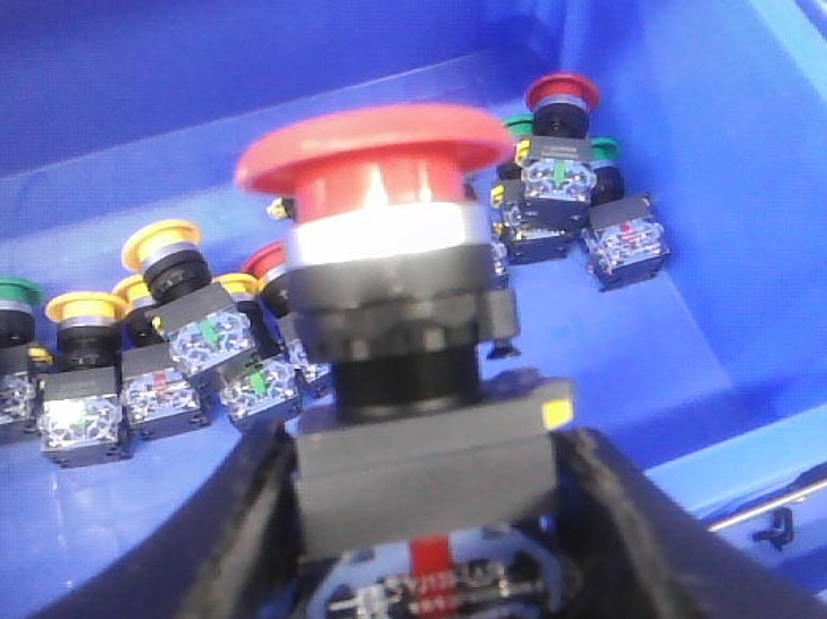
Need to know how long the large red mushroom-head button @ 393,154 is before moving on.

About 0.040 m

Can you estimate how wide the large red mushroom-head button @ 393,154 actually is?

About 0.012 m

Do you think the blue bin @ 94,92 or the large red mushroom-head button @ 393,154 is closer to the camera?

The large red mushroom-head button

